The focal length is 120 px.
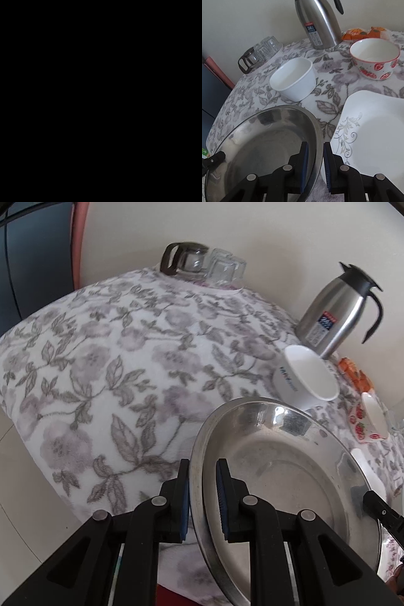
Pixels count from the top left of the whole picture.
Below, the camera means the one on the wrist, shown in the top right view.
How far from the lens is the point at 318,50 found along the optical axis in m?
0.416

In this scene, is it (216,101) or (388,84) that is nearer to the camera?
(388,84)

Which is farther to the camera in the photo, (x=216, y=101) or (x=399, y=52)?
(x=216, y=101)

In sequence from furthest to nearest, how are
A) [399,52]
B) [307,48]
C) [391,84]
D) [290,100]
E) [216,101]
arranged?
[216,101] > [307,48] > [290,100] > [391,84] > [399,52]

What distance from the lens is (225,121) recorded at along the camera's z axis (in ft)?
1.447

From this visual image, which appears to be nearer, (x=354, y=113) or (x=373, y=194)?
(x=373, y=194)

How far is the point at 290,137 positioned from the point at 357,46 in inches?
9.96

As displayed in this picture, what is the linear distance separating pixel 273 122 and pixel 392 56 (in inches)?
11.21

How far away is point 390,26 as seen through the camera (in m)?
0.327

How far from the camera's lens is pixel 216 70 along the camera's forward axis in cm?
117.5

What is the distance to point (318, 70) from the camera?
330 mm

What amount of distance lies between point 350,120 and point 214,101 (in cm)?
148.3

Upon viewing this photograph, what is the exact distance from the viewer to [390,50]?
0.194 m

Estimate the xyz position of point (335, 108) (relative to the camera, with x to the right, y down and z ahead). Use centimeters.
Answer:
(6.5, 1.4, 22.8)

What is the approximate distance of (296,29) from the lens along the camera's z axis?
1.813 feet

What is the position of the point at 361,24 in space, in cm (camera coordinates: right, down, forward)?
(24.1, -35.0, 39.4)

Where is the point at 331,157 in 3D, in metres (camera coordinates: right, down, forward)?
(0.022, 0.044, 0.083)

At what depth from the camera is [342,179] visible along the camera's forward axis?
6.2cm

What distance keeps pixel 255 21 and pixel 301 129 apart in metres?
0.738

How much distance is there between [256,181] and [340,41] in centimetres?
45.5

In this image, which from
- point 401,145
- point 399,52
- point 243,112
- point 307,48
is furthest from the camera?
point 307,48

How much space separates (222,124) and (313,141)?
0.491 m

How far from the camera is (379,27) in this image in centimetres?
28.4
